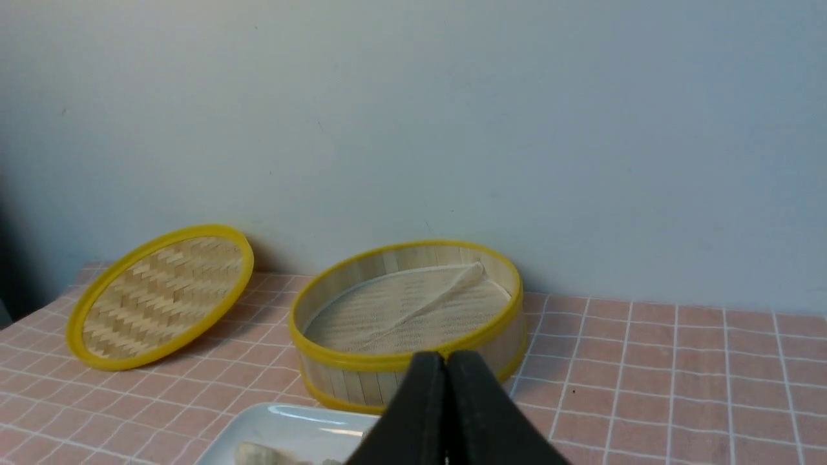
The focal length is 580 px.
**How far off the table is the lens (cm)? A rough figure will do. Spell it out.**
thirty-eight centimetres

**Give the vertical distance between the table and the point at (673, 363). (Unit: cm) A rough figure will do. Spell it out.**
zero centimetres

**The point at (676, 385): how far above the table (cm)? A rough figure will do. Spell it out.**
zero centimetres

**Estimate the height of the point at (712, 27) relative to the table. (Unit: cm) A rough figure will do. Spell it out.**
thirty centimetres

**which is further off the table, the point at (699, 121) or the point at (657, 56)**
the point at (657, 56)

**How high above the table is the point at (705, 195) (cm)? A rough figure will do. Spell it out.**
thirteen centimetres

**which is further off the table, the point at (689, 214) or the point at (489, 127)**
the point at (489, 127)

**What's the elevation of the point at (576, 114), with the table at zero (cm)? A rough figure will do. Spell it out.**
twenty-two centimetres

